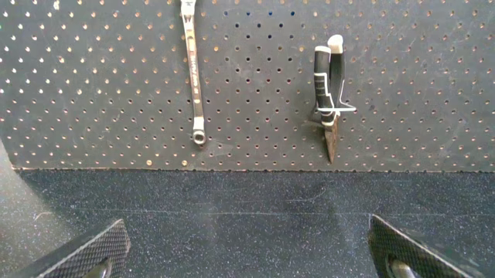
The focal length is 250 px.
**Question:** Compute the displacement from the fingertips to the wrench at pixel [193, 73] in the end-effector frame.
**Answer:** Left 7.5 centimeters / up 0.9 centimeters / forward 23.8 centimeters

